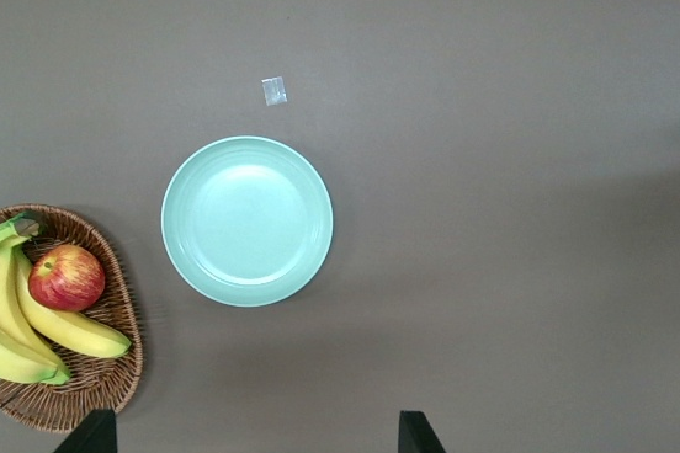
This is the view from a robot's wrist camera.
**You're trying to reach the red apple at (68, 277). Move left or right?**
Left

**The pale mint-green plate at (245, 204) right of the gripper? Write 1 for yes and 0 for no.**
0

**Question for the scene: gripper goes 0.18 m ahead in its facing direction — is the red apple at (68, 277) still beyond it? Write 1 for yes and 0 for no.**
1

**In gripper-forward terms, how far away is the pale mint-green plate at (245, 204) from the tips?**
0.411 m

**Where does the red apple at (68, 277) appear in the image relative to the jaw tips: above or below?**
Above

